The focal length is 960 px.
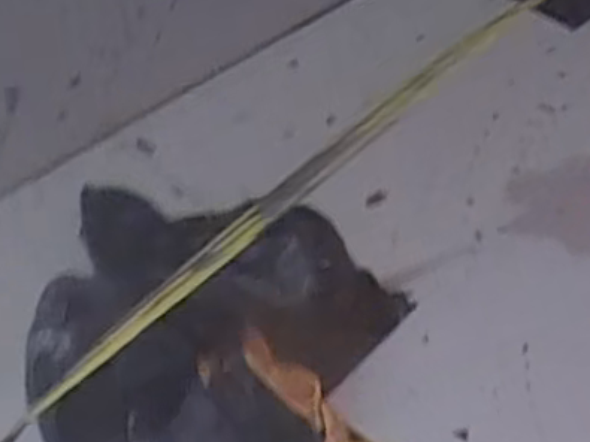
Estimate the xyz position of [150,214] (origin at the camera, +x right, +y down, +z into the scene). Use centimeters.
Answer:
(-11.6, -0.5, 76.6)

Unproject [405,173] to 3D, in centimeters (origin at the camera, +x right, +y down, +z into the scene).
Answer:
(9.5, -4.0, 82.9)

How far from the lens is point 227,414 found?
63.1 centimetres

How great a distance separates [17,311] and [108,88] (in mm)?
210

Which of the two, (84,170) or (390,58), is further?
(390,58)

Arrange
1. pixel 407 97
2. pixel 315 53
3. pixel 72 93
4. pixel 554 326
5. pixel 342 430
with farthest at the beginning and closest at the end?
pixel 315 53 → pixel 72 93 → pixel 554 326 → pixel 342 430 → pixel 407 97

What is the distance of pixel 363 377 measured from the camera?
2.178 ft

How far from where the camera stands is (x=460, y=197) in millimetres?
824

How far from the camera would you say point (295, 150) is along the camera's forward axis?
88.8cm

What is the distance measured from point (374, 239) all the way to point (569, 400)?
0.20 metres

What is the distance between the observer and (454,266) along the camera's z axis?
76.3 centimetres

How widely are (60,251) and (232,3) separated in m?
0.30

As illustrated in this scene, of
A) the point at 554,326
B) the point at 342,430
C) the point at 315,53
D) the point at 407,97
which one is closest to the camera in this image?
the point at 407,97

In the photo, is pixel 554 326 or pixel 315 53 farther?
pixel 315 53

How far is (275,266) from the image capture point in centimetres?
69.6

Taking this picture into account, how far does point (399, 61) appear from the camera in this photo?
94.6 cm

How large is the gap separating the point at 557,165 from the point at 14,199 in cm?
47.0

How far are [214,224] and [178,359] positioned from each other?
146mm

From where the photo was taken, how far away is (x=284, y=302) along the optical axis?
67.9 centimetres

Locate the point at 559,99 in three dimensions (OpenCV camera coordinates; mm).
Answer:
(249, -115, 917)

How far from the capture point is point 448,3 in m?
1.02

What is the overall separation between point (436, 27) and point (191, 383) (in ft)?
1.68
